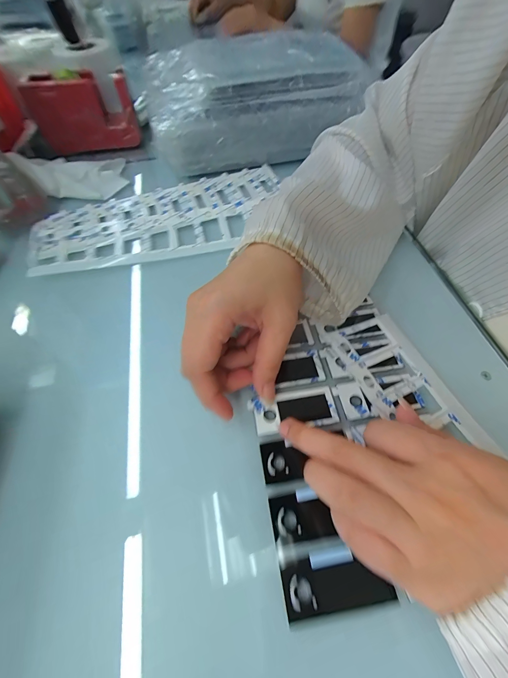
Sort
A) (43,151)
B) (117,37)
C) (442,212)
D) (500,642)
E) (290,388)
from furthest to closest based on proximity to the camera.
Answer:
(117,37)
(43,151)
(442,212)
(290,388)
(500,642)

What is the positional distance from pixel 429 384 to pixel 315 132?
0.342m

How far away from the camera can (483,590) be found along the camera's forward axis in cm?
11.6

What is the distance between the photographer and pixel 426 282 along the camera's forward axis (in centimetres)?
29.7

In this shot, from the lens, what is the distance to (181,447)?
79.2 cm

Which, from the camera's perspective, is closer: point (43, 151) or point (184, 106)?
point (184, 106)

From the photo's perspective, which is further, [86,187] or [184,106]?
[86,187]

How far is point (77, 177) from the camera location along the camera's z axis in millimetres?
359

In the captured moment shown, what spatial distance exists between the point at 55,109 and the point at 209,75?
22.3cm

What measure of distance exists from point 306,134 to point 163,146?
17.9 centimetres

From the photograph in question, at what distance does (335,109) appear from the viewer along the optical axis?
1.173 feet

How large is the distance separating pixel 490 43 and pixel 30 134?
523 millimetres

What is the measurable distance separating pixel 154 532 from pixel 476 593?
799 mm

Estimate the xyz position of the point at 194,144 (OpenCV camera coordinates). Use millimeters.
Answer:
(-72, -235, 346)

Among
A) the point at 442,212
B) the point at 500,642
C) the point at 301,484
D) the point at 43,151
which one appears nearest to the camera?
the point at 500,642

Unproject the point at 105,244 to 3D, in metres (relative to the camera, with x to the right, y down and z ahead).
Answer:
(-0.161, -0.103, 0.313)

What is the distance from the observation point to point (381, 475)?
13.9cm

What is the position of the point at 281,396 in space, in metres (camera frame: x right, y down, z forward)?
(0.021, 0.043, 0.216)

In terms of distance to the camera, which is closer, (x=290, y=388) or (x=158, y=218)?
(x=290, y=388)

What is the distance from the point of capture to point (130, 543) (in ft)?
2.465

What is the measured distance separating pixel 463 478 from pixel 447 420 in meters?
0.089

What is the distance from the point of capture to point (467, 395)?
254 mm

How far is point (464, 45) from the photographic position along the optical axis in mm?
193
